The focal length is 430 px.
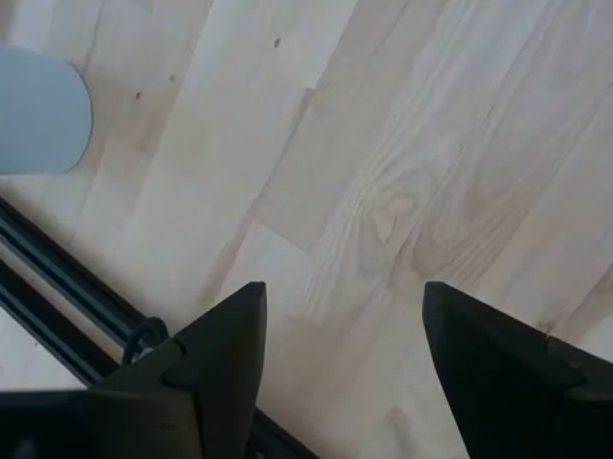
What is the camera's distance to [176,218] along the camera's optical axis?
320 millimetres

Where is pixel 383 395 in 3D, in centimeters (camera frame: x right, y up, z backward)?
(4.9, -10.5, -27.2)

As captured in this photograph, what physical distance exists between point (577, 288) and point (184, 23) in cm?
29.5

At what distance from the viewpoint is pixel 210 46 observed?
0.292 metres

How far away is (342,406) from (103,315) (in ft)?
0.634

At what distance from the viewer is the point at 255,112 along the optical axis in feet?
0.933

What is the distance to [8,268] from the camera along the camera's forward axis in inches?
15.41

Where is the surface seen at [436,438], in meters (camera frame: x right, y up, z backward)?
(0.079, -0.128, -0.262)

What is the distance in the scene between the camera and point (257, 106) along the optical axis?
0.283m

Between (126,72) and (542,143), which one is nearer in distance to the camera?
(542,143)

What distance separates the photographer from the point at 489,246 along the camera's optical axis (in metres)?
0.238

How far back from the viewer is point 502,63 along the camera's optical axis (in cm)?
22.4

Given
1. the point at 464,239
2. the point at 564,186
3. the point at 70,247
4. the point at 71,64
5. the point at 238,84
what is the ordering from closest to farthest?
the point at 564,186
the point at 464,239
the point at 238,84
the point at 71,64
the point at 70,247

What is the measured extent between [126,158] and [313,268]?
0.172m

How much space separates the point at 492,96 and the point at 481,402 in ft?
0.637

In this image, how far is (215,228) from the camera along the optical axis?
0.308 metres

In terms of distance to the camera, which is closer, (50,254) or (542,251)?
(542,251)

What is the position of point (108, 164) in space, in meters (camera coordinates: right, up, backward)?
(-0.156, 0.051, -0.340)

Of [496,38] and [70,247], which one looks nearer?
[496,38]

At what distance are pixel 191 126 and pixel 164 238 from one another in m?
0.086

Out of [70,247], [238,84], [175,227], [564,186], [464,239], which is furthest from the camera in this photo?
[70,247]

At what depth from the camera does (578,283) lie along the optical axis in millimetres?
222

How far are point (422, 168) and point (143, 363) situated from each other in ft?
0.690
